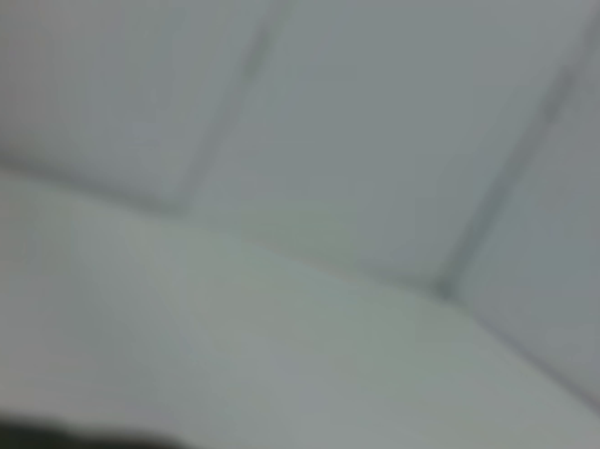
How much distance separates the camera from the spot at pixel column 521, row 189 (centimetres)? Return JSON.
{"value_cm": 123.5}

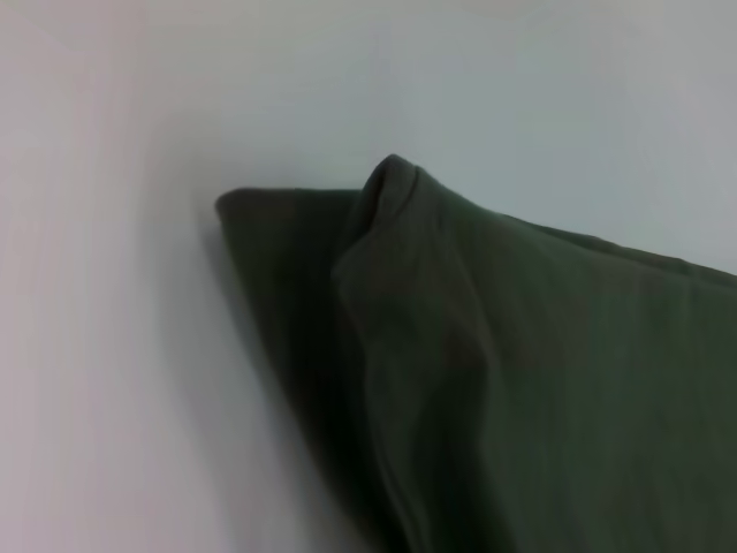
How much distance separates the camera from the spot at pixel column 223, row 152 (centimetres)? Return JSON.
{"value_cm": 21.7}

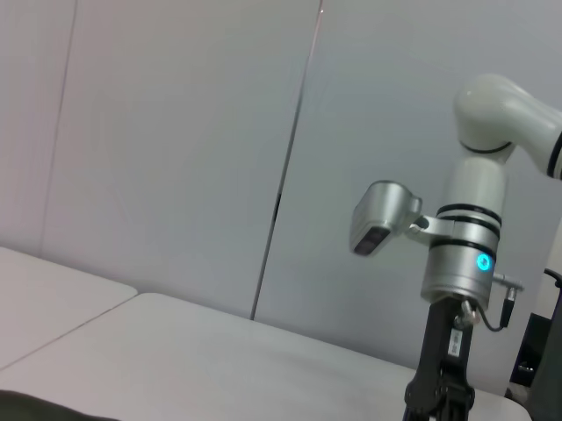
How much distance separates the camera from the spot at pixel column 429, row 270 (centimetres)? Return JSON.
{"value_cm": 51.1}

